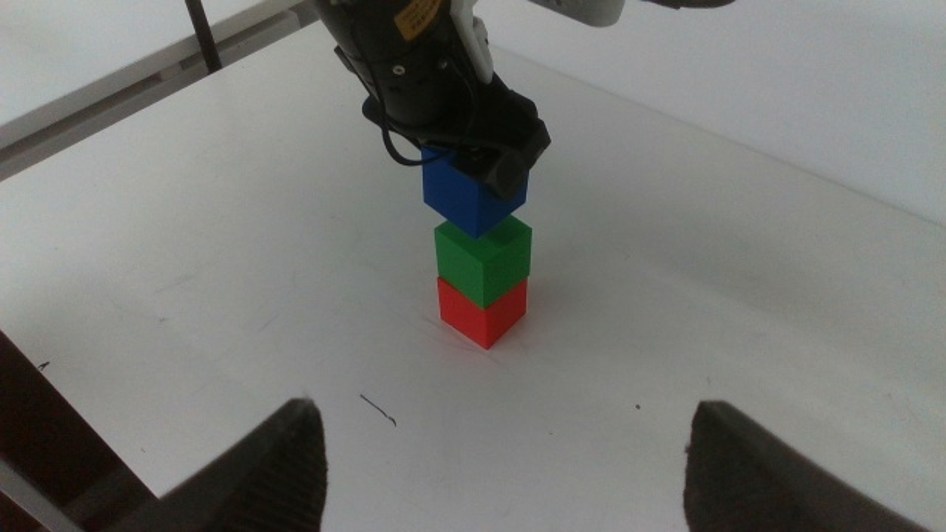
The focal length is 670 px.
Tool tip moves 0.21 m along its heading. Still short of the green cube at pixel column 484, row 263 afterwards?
Yes.
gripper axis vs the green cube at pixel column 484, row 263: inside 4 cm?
No.
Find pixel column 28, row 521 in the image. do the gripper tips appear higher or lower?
Higher.
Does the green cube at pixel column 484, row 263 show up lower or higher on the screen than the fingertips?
Higher.
